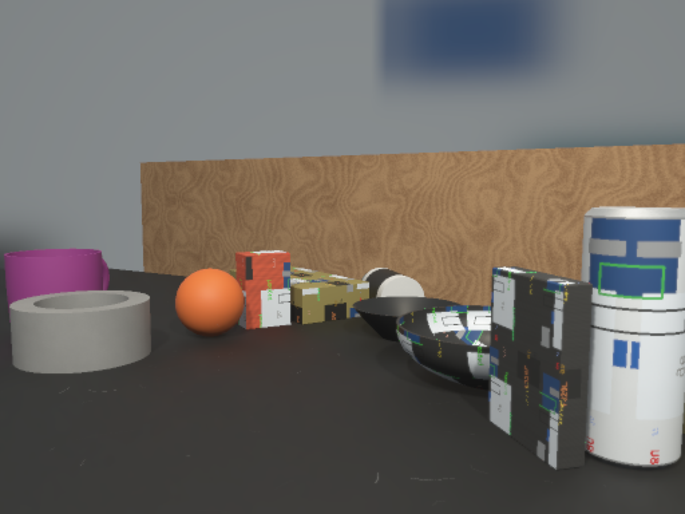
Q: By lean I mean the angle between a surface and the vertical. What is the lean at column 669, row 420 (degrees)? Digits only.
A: 0
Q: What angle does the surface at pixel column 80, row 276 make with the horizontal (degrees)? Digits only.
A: 89
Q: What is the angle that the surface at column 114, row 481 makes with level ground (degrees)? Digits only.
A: 0
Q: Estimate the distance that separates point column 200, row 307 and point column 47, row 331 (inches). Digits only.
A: 5.3
